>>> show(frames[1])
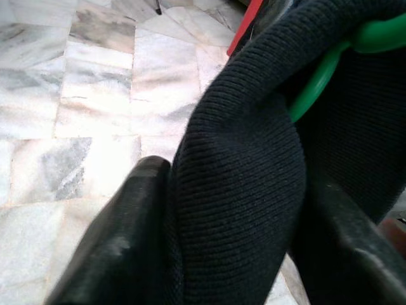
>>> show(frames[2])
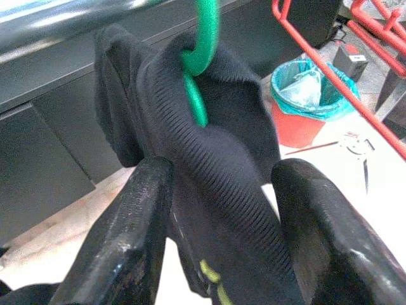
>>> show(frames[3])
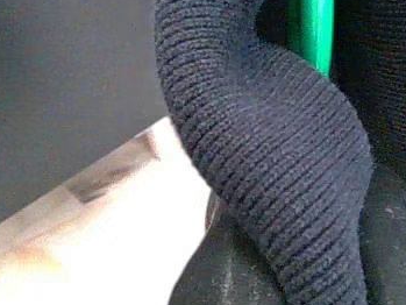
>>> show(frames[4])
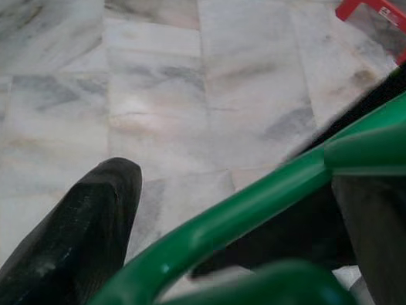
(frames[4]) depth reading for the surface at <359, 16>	1058 millimeters
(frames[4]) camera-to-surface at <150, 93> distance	868 millimeters
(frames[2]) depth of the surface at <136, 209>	62 millimeters
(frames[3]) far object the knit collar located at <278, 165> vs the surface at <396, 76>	The surface at <396, 76>
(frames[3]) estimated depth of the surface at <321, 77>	67 millimeters
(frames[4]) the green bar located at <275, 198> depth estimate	74 millimeters
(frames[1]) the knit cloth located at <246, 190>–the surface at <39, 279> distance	818 millimeters
